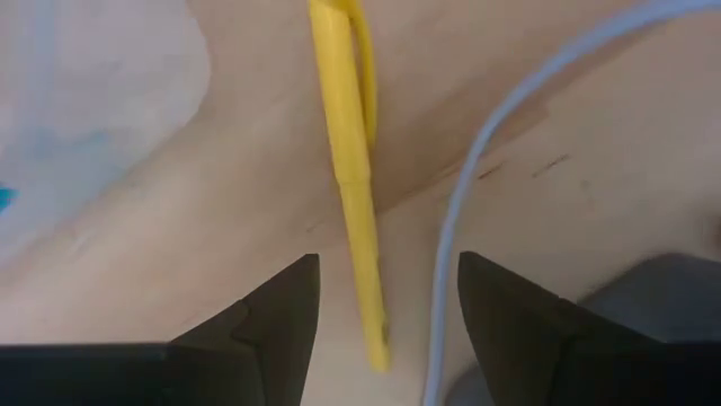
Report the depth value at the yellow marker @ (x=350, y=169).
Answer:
Approximately 11.8 cm
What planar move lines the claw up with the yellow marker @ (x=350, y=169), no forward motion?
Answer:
Left: 1.2 cm and up: 2.5 cm
